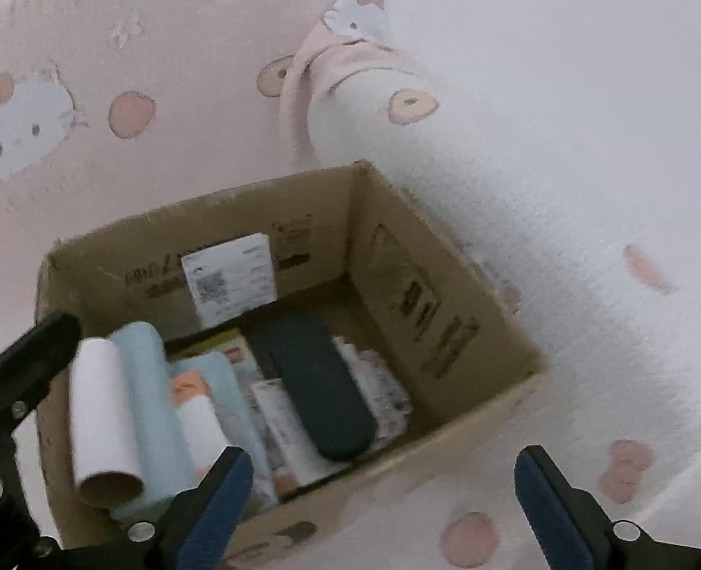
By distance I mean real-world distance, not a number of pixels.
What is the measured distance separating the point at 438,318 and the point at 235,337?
19.9cm

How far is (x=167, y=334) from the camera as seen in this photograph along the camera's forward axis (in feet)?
1.119

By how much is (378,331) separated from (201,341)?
183mm

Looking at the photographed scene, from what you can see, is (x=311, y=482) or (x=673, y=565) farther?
(x=311, y=482)

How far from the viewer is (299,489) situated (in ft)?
0.958

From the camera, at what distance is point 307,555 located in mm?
306

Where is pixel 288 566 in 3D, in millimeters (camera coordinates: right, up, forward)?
(-63, -260, 296)

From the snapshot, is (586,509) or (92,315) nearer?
(586,509)

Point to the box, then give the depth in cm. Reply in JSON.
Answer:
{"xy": [443, 320], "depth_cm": 31.3}

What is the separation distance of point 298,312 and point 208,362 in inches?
4.48

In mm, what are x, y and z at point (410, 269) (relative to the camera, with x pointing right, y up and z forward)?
(51, 13, 334)

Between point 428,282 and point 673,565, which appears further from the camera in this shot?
point 428,282

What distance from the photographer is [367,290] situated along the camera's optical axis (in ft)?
1.313

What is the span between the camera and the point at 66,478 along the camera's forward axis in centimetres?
16.2

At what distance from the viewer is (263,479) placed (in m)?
0.255

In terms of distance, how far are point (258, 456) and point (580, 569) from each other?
0.252 metres

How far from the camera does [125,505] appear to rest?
175 mm

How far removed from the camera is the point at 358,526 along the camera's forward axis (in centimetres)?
32.4
